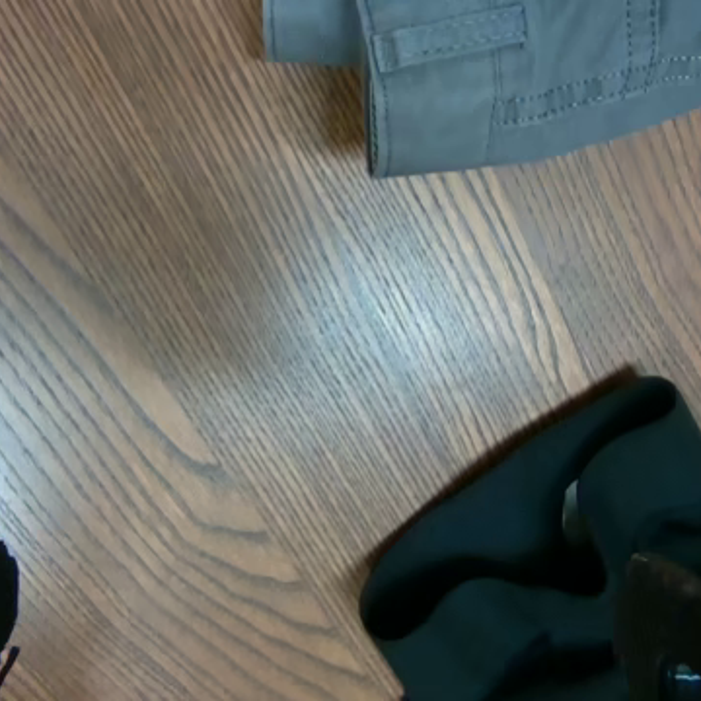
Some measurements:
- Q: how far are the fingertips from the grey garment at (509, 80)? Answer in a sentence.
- That's about 160mm.
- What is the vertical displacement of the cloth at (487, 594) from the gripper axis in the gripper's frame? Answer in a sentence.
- It's 149mm down.
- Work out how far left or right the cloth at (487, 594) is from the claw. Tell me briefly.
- Probably 75mm to the right.
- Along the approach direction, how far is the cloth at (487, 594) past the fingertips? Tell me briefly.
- About 135mm.
